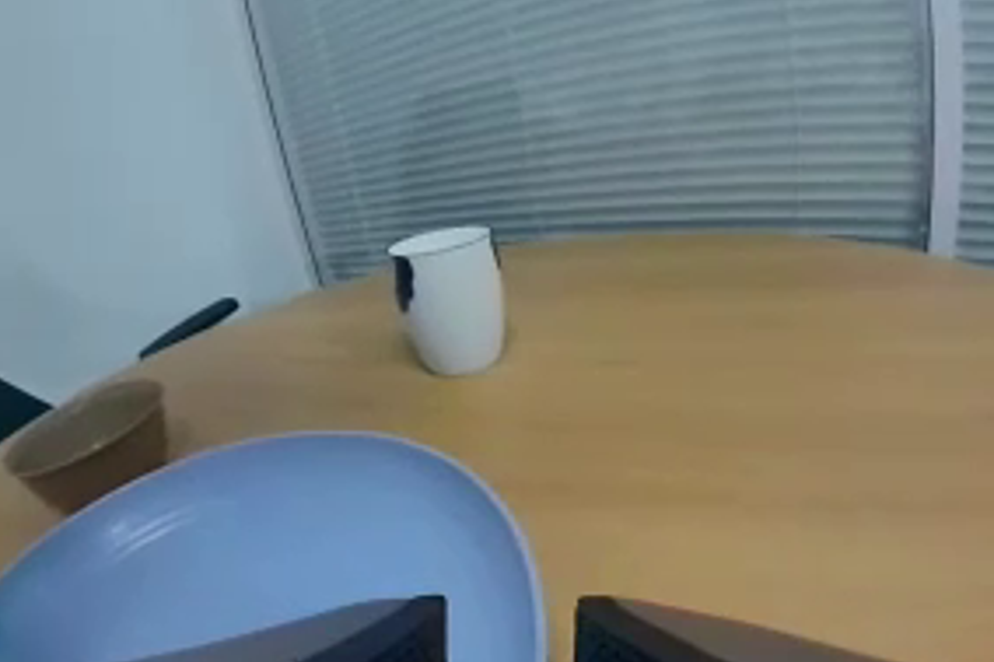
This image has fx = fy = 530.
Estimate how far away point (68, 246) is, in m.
0.839
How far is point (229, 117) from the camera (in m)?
0.978
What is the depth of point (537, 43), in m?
0.681
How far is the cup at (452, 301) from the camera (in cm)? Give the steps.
True span ≈ 6.8 cm
Edge pixels: (401, 309), (502, 294)
Apparent span = √((502 - 401)² + (309 - 294)²) = 102 px
Distance = focal length · true span / apparent span = 530 · 6.8 / 102 = 35.3 cm
